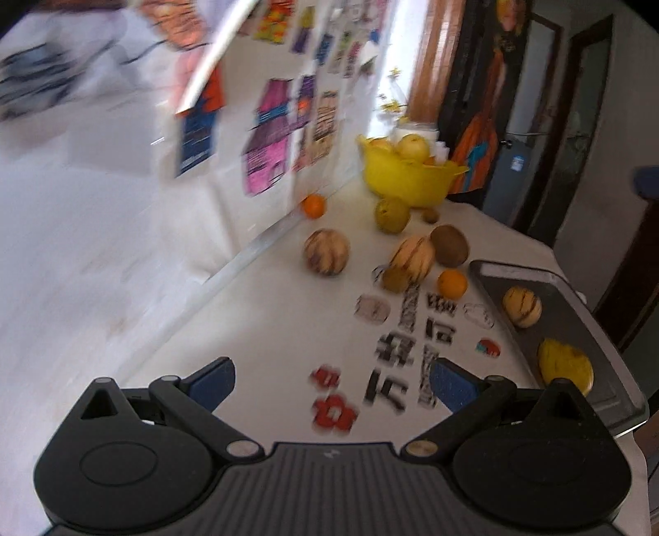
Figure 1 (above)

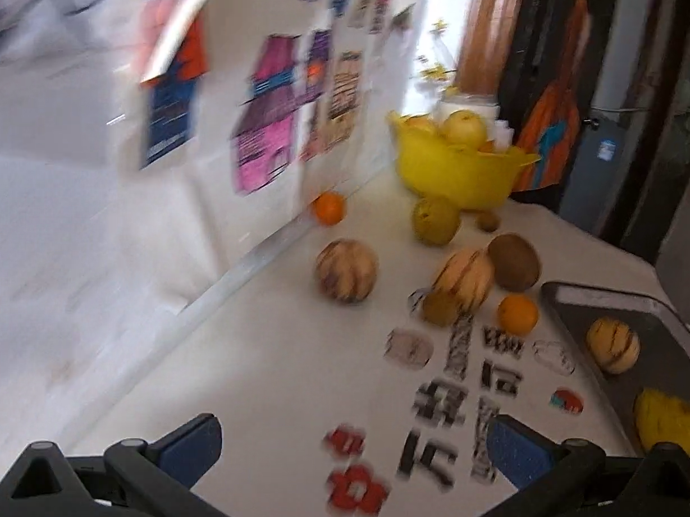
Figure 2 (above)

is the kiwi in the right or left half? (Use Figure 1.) Right.
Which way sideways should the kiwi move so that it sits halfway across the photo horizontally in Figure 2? Left.
